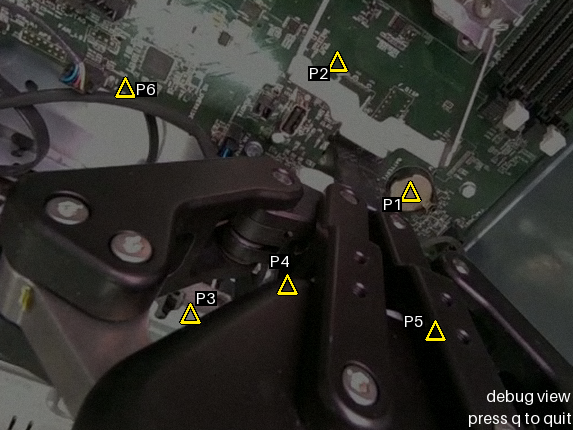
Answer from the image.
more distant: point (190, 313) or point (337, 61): point (337, 61)
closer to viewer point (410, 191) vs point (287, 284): point (287, 284)
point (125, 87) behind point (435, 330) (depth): 11cm
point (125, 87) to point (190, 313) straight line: 10cm
